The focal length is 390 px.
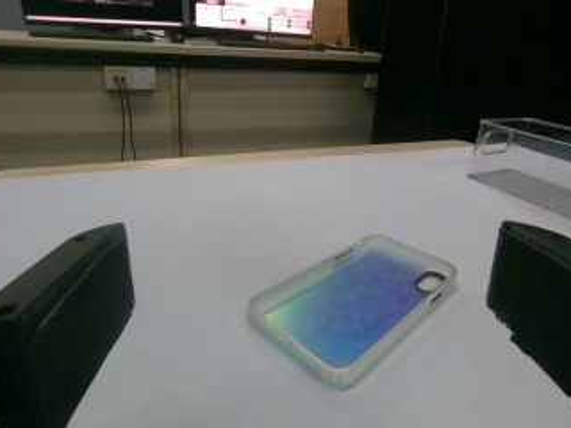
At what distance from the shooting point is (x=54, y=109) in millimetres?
1269

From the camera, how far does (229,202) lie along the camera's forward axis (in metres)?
0.378

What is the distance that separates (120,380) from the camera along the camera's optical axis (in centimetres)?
18.7

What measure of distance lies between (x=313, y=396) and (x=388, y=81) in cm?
144.1

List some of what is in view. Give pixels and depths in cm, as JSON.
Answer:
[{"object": "phone case", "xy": [355, 309], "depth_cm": 25.1}]

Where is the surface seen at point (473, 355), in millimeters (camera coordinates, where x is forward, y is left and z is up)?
(225, -108, -82)

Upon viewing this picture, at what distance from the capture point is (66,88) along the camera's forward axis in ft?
4.139

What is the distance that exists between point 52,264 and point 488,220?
40.8 cm

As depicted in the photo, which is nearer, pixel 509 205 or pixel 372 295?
pixel 372 295

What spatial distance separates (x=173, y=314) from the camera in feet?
0.765

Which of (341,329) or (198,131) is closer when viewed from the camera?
(341,329)

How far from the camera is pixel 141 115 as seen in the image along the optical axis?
4.679 ft

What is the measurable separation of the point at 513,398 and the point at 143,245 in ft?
0.841

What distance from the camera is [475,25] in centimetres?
124.7

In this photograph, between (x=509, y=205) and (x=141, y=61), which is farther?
(x=141, y=61)

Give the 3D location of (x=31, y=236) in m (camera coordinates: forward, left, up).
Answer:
(0.292, 0.198, -0.017)

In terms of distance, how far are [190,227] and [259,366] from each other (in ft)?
0.518

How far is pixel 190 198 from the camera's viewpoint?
1.241ft
